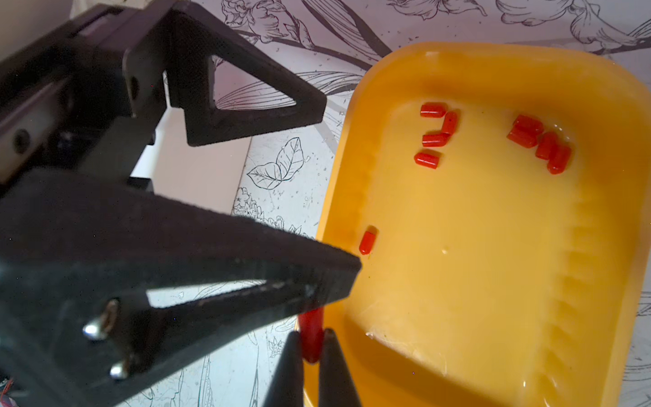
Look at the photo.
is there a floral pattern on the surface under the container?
yes, the surface has line-drawn flowers and leaves on it.
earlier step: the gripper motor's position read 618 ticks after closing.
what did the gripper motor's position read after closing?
it read 618 ticks.
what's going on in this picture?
a black gripper is over a yellow-orange tray with small red cylindrical pieces scattered in it, on a surface printed with flowers and leaves.
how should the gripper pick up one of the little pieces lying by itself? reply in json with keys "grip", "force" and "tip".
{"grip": "pinch it across its narrow sides with the fingertips", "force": "light", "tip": "come down slowly so it doesn't roll or slide away"}
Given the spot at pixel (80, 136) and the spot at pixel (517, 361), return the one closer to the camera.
The spot at pixel (80, 136)
